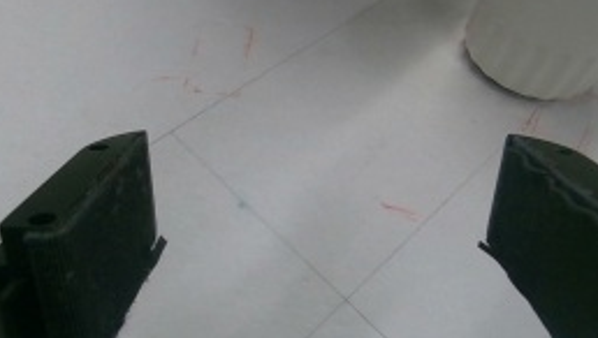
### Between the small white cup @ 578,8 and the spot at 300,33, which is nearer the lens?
The small white cup @ 578,8

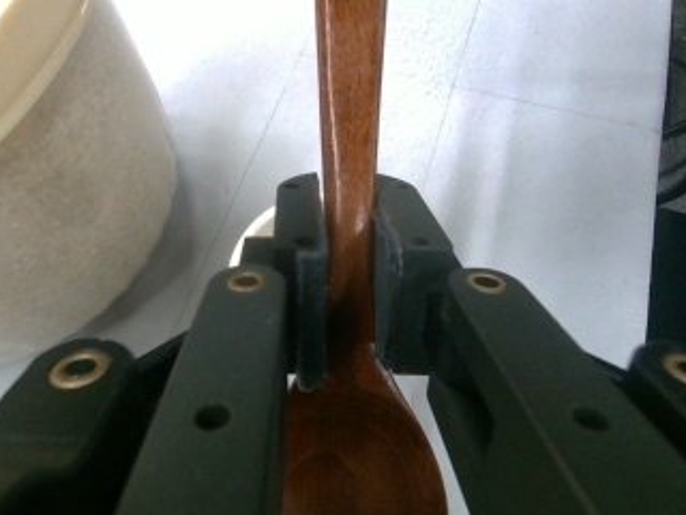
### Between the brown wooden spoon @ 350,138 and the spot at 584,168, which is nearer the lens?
The brown wooden spoon @ 350,138

